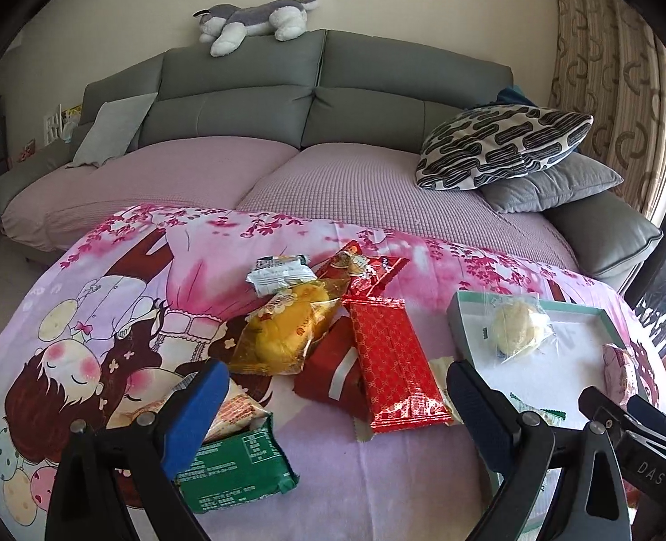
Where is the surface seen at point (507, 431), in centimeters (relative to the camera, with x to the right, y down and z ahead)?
(5.2, 4.7, 5.8)

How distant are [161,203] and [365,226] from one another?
1.307 ft

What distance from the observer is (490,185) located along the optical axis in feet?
1.633

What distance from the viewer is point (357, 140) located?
844 millimetres

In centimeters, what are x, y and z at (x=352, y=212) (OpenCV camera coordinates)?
(3.3, -9.6, 44.1)

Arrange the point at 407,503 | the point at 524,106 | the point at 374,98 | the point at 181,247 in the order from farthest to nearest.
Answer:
1. the point at 374,98
2. the point at 524,106
3. the point at 181,247
4. the point at 407,503

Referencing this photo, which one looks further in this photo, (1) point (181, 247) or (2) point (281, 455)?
(1) point (181, 247)

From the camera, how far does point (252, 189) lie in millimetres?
540

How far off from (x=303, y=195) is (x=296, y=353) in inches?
13.53

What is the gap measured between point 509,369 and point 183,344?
307 mm

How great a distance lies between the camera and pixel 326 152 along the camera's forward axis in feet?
2.404

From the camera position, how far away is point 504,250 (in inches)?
15.69

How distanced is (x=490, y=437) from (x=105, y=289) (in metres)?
0.351

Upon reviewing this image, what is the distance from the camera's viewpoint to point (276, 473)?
12.5cm

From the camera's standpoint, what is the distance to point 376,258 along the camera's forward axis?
0.261 meters

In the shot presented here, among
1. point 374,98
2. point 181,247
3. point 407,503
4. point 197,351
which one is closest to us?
point 407,503

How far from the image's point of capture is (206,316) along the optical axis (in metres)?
0.234

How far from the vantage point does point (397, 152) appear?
0.788 meters

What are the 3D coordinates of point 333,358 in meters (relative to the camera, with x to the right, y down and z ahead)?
(0.000, 0.063, 0.187)

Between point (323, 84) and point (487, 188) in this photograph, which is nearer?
point (487, 188)

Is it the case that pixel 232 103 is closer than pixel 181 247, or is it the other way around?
pixel 181 247

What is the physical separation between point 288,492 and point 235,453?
0.044m

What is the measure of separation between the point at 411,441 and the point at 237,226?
33.3cm
